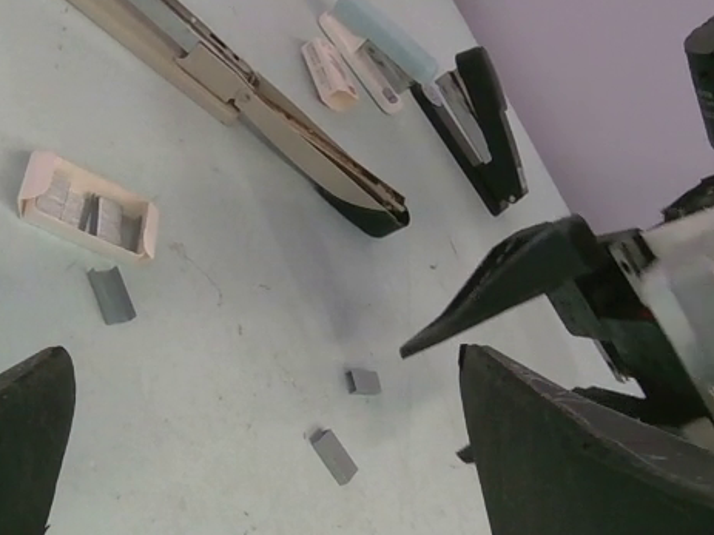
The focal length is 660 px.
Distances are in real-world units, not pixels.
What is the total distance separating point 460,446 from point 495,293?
6.48 inches

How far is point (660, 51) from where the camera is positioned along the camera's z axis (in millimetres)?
811

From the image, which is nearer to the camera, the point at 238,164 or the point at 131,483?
the point at 131,483

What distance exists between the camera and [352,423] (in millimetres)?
368

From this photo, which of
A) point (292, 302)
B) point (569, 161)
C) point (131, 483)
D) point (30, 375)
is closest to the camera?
point (30, 375)

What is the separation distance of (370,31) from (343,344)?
29.7 cm

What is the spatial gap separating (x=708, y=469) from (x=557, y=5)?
89.1 centimetres

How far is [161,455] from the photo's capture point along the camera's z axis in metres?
0.27

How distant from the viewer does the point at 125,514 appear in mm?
246

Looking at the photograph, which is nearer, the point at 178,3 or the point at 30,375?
the point at 30,375

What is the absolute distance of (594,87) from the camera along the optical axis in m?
0.85

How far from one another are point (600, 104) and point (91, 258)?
28.45 inches

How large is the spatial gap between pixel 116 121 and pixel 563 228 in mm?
229

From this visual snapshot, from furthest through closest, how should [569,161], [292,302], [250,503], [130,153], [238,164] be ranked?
[569,161] → [238,164] → [292,302] → [130,153] → [250,503]

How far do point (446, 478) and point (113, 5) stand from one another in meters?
0.34

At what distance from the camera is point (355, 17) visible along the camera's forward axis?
56.3 centimetres

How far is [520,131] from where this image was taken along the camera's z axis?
0.84m

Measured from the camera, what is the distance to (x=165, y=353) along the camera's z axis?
295 millimetres

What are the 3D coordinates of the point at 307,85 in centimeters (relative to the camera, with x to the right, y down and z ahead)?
(-3.9, -14.0, 51.1)

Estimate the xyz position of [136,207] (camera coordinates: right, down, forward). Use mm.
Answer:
(-107, -29, 312)

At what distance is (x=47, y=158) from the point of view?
277 mm

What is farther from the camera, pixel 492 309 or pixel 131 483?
pixel 492 309

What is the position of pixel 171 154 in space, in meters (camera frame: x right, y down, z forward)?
(-0.104, -0.063, 0.362)
